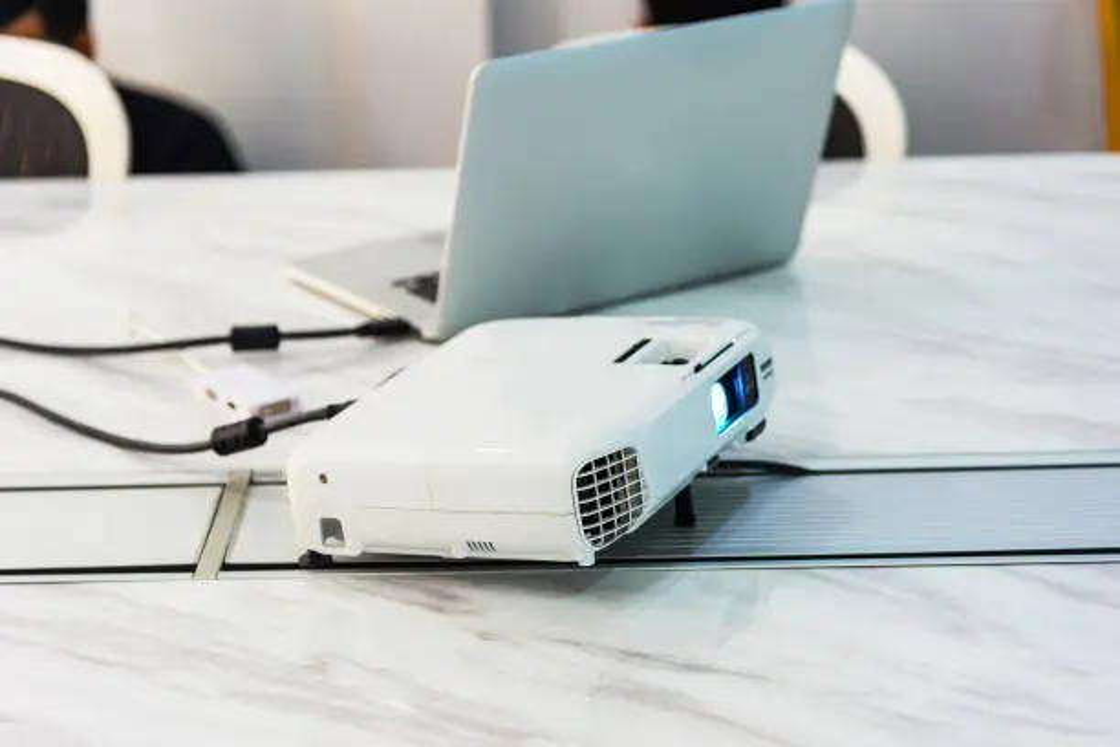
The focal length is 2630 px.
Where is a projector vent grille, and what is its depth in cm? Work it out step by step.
Location: (610, 497)
Edges: (595, 548), (623, 449)
Size in pixels = sqrt((623 - 595)^2 + (548 - 449)^2) = 103 px
Physical size ≈ 7.3 cm
Distance from the camera = focal length * physical size / size in pixels = 2630 * 7.3 / 103 = 186.4 cm
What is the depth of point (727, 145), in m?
2.521
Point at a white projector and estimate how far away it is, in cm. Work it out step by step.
Location: (529, 438)
Edges: (291, 508), (771, 372)
Size in pixels = sqrt((771 - 291)^2 + (508 - 372)^2) = 499 px
Physical size ≈ 36.4 cm
Distance from the camera = focal length * physical size / size in pixels = 2630 * 36.4 / 499 = 191.8 cm
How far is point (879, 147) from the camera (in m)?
3.434
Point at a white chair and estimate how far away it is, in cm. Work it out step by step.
Location: (851, 92)
Edges: (559, 44), (906, 121)
Size in pixels = sqrt((906 - 559)^2 + (121 - 44)^2) = 355 px
Physical size ≈ 46.3 cm
Distance from the camera = focal length * physical size / size in pixels = 2630 * 46.3 / 355 = 343.0 cm
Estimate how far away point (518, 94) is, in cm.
231.0
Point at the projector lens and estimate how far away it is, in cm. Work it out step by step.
Location: (734, 396)
Edges: (718, 433), (753, 357)
Size in pixels = sqrt((753 - 718)^2 + (433 - 357)^2) = 84 px
Physical size ≈ 6.4 cm
Distance from the camera = focal length * physical size / size in pixels = 2630 * 6.4 / 84 = 200.4 cm
